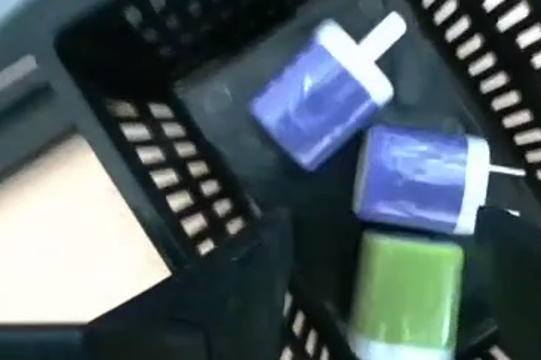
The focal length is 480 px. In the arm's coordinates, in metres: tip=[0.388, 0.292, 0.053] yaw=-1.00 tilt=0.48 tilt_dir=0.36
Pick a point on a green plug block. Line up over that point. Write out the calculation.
Green plug block: pixel (406, 297)
Spot straight below the gripper: (366, 219)
Gap right in the image ~ 0.010 m
Gap up in the image ~ -0.020 m
Image right, in the arm's axes = (cos(yaw), sin(yaw)) = (cos(-1.00), sin(-1.00)) = (0.540, -0.841)
Image up, in the arm's axes = (-sin(yaw), cos(yaw)) = (0.841, 0.540)
Move = gap right * image right + gap up * image up = 0.010 * (0.540, -0.841) + (-0.020) * (0.841, 0.540) = (-0.011, -0.019) m
New position = tip + move = (0.388, 0.292) + (-0.011, -0.019) = (0.377, 0.273) m
Distance to move = sqrt((-0.011)**2 + (-0.019)**2) = 0.022 m
Lined up before the move (within 0.02 m)? 0.022 >= 0.02, so no
